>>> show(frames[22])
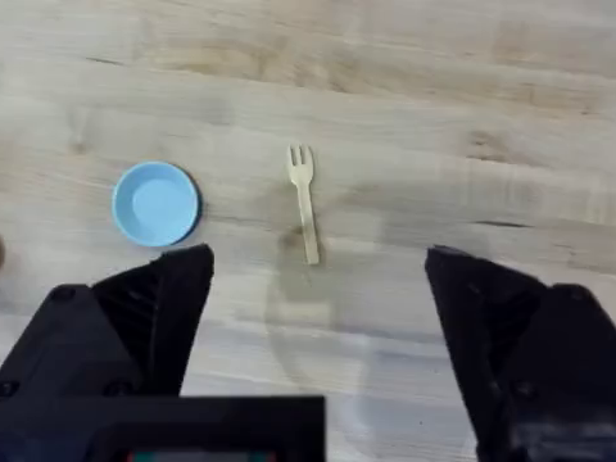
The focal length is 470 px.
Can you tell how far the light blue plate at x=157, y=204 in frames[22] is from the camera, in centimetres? Around 44.0 centimeters.
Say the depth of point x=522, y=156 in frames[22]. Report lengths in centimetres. Around 43.9 centimeters.
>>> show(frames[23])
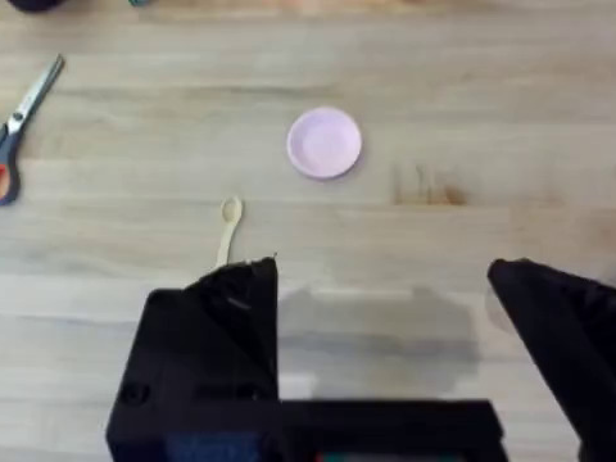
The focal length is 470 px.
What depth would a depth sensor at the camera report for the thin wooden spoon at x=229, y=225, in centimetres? Around 49.4 centimeters.
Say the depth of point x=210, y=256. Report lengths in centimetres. Around 48.9 centimeters.
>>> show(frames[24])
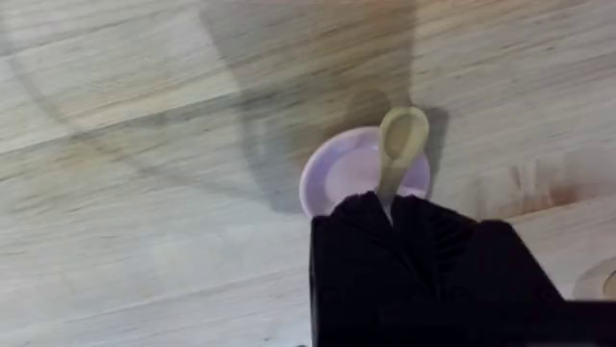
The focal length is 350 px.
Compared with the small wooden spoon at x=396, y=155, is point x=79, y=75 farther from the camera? Nope.
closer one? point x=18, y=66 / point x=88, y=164 Point x=18, y=66.
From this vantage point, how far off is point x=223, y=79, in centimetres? Around 18.0 centimeters.
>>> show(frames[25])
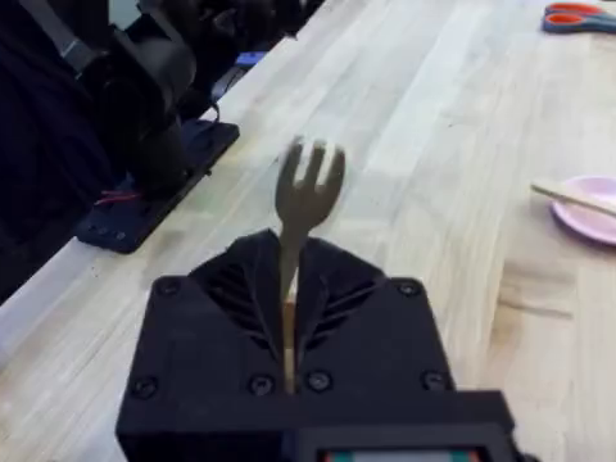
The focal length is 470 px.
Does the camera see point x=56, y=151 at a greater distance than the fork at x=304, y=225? Yep.
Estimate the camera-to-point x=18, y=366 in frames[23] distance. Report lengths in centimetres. Around 47.6 centimeters.
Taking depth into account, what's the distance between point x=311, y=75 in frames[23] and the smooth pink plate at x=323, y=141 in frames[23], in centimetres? Around 8.6 centimeters.
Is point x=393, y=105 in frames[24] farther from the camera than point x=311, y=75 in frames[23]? Nope.
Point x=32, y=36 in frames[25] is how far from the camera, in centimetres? Around 103.7 centimeters.
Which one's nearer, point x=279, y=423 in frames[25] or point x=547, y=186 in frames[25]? Point x=279, y=423 in frames[25].
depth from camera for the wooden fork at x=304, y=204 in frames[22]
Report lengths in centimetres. Around 43.8 centimeters.
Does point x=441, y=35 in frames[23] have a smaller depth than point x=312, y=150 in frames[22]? Nope.
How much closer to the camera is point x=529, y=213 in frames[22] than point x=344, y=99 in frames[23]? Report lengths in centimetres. 7.8 centimeters.
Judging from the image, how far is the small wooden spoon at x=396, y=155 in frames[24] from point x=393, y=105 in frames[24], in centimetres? Around 2.9 centimeters.
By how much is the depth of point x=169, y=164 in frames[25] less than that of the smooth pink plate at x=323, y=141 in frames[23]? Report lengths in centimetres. 7.6 centimeters.
